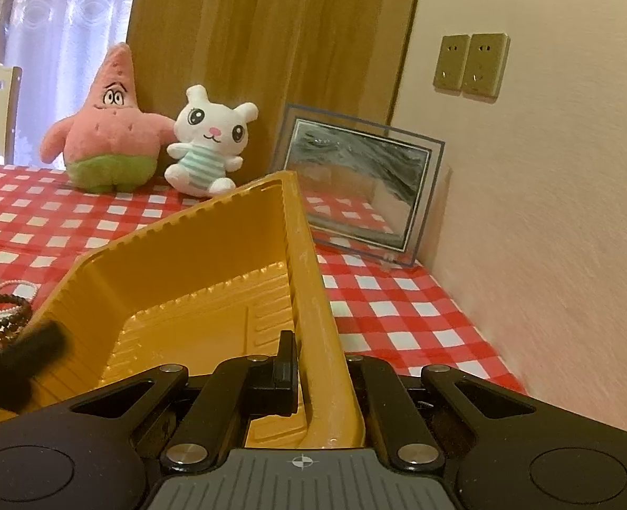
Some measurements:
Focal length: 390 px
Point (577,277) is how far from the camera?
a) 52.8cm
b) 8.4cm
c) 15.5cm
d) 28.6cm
d
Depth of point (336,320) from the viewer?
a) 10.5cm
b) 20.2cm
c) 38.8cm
c
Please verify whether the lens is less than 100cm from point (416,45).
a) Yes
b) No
a
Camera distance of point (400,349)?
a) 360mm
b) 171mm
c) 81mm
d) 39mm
a
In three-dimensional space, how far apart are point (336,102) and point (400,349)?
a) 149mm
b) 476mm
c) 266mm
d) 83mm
b
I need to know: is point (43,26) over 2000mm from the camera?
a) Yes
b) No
b
